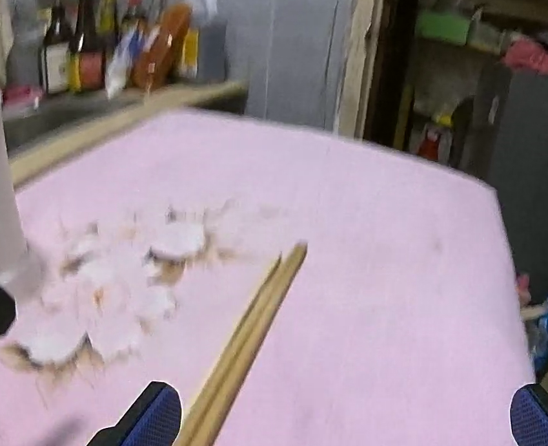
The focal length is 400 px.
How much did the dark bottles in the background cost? The photo can't show what the bottles cost, so I can't tell.
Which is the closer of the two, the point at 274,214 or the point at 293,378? point at 293,378
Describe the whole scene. Two slender wooden sticks lie side by side on a table with a pink, flower-patterned surface, and parts of a dark blue gripper show at the bottom edge. A white object stands at the left edge. Behind the table are bottles and other items near a grey wall, with cluttered shelves at the right.
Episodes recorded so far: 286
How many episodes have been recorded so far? 286 episodes
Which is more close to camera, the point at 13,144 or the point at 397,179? point at 397,179
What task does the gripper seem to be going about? Probably picking up the wooden sticks
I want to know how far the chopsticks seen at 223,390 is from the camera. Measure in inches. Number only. 6.8
